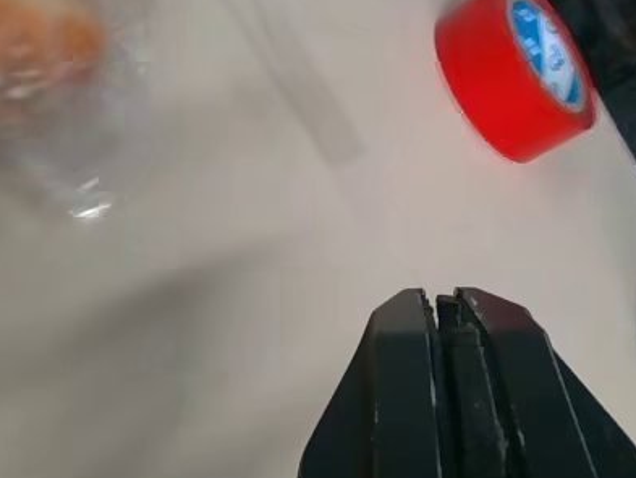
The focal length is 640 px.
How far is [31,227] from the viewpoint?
0.500 ft

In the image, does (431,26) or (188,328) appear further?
(431,26)

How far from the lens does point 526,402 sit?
0.07m

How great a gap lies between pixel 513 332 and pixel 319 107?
7.70 inches

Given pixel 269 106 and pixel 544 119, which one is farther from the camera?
pixel 544 119

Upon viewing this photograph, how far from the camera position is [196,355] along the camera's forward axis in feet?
0.54

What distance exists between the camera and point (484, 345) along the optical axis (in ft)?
0.25

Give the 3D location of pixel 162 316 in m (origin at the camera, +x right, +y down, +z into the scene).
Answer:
(-0.039, 0.020, 0.164)

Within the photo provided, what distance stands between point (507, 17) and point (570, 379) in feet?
1.09

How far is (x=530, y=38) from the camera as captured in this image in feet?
1.26

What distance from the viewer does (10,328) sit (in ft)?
0.47

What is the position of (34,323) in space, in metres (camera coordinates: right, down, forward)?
(-0.062, 0.019, 0.145)

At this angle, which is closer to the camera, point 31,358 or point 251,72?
point 31,358

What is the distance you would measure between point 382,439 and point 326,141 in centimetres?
19.7

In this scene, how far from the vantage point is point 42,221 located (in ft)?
0.51

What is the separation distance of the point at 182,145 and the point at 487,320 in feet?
0.44

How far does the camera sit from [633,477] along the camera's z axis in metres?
0.06
